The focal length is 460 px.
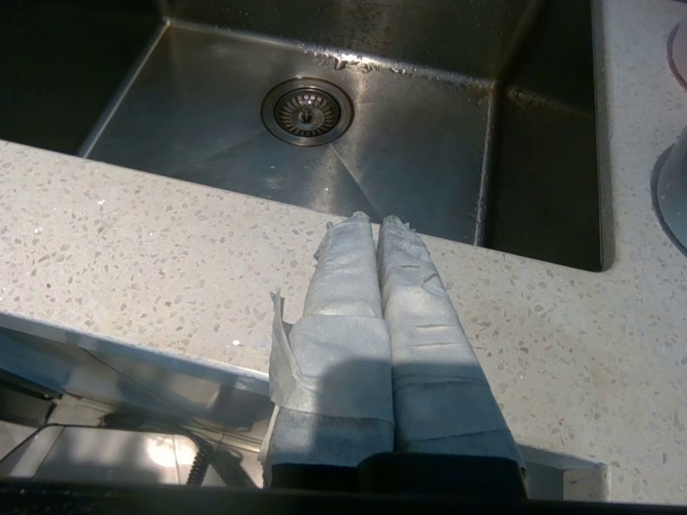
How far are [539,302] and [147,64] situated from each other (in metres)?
0.59

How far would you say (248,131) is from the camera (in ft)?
1.87

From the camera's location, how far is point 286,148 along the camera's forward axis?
562 millimetres

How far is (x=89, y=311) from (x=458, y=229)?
1.279ft

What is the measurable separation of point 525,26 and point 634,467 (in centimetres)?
50.2

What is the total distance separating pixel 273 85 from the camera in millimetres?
608

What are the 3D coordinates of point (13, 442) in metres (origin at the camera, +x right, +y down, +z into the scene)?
(-0.699, 0.393, 0.946)

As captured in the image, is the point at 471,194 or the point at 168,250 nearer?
the point at 168,250

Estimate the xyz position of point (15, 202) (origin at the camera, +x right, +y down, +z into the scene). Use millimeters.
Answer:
(-183, -30, 250)

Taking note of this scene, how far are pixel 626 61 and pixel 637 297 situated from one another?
0.20 meters

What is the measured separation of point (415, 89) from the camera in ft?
2.03

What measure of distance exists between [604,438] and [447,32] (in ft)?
1.72

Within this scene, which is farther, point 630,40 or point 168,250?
point 630,40

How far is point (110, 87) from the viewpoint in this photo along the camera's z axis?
1.838 feet

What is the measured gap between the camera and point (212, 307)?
230 mm

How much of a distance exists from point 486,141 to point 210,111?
34.7 cm

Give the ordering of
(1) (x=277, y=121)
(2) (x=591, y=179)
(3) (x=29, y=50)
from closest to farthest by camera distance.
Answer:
(2) (x=591, y=179) < (3) (x=29, y=50) < (1) (x=277, y=121)

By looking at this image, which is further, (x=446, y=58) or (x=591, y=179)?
(x=446, y=58)

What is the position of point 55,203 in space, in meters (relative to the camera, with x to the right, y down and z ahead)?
(-0.161, -0.030, 0.251)

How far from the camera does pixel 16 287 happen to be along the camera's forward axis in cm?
22.7

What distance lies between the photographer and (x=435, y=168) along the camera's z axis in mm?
557

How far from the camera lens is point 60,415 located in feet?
3.09

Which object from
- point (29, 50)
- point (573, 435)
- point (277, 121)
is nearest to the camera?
point (573, 435)
